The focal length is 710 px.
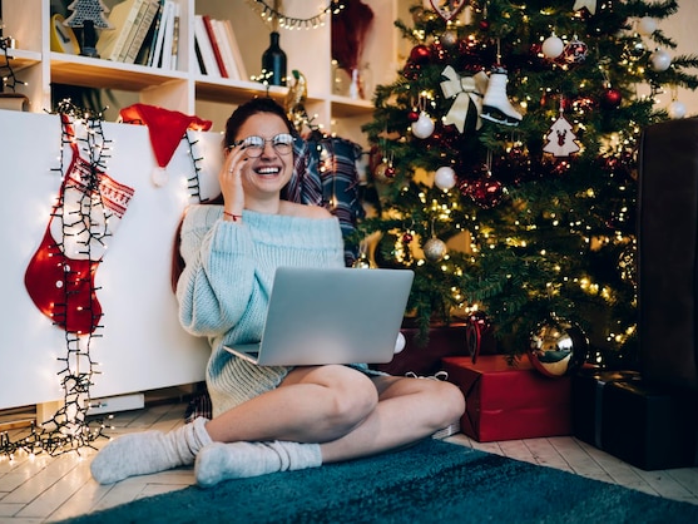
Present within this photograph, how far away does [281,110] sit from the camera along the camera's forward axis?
1.97 m

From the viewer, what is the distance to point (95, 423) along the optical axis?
2.01 metres

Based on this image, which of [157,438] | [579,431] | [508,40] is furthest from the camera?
[508,40]

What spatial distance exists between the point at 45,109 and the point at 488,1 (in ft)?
4.34

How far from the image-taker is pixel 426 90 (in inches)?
87.7

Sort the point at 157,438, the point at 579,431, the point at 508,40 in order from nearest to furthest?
1. the point at 157,438
2. the point at 579,431
3. the point at 508,40

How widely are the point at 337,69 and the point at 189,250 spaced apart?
1557 mm

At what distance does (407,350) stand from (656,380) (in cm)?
70

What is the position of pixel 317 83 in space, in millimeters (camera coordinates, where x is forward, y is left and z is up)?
(2835, 125, 714)

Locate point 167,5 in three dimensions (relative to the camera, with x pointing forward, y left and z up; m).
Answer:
(2.39, 0.61, 0.87)

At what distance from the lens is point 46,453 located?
1740 mm

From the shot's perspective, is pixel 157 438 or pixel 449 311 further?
pixel 449 311

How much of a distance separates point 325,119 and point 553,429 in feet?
4.96

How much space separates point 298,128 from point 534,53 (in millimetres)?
842

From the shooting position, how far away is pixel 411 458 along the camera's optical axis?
1638mm

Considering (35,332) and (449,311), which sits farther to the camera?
(449,311)

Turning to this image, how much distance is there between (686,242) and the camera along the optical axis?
1.60m

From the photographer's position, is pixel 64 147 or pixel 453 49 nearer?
pixel 64 147

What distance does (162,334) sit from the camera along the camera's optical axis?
1.94 m

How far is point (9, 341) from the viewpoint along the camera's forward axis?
1.69 m

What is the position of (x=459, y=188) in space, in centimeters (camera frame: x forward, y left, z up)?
(222, -34, 23)

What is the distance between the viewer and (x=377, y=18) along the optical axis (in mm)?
3142

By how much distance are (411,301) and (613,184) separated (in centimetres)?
69
